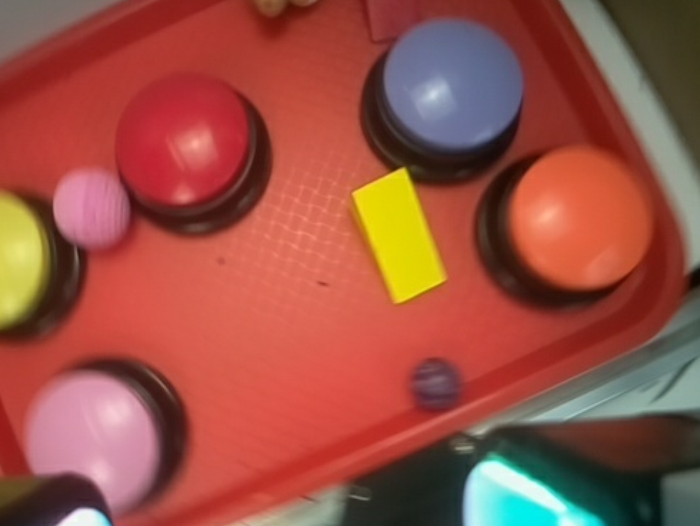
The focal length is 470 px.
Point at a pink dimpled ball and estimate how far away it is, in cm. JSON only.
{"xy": [93, 207], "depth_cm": 24.3}
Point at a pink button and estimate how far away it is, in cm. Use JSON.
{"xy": [93, 439], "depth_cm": 23.4}
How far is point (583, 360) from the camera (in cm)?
24.1
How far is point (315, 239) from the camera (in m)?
0.266
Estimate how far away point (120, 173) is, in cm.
25.1
